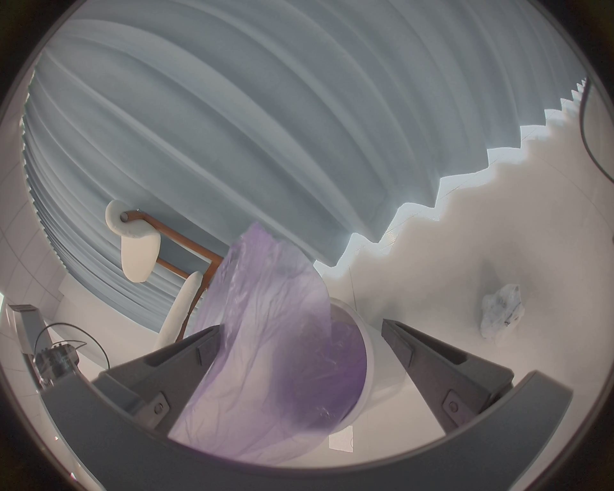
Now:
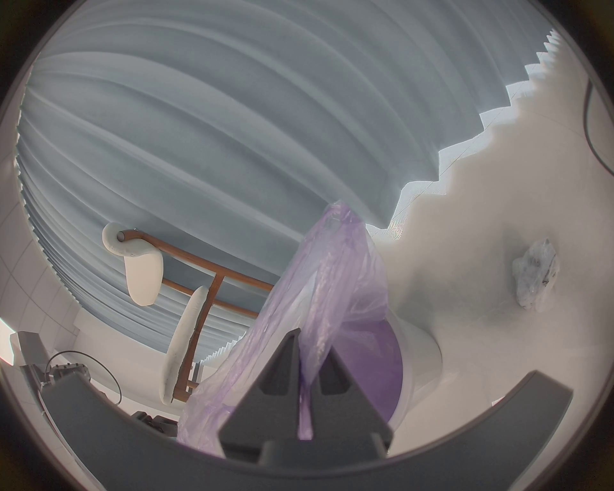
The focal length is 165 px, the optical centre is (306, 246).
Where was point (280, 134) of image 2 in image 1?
[292, 142]
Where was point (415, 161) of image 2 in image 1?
[415, 184]
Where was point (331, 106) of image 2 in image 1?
[345, 121]
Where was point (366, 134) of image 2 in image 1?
[373, 153]
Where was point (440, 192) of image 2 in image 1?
[433, 218]
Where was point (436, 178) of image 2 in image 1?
[432, 204]
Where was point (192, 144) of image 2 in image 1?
[204, 135]
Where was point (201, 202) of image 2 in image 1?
[205, 191]
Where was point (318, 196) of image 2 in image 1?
[319, 201]
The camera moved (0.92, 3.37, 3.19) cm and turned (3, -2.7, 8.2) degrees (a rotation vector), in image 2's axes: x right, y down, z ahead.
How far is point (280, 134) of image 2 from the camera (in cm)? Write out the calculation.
In image 1: (292, 142)
Lens distortion: too large to triangulate
Estimated depth ≈ 31.9 cm
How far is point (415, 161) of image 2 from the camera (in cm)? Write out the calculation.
In image 1: (415, 184)
Lens distortion: too large to triangulate
Estimated depth ≈ 38.5 cm
